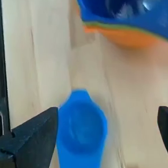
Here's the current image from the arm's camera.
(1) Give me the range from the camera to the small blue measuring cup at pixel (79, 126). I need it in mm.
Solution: approximately 184 mm
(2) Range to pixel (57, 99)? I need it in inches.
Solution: approximately 8.4 in
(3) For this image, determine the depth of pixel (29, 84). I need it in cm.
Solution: approximately 23.5 cm
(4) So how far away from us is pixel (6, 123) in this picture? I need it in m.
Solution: approximately 0.237 m
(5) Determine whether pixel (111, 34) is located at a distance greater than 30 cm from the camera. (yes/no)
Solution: no
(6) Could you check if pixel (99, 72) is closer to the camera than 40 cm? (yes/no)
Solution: yes
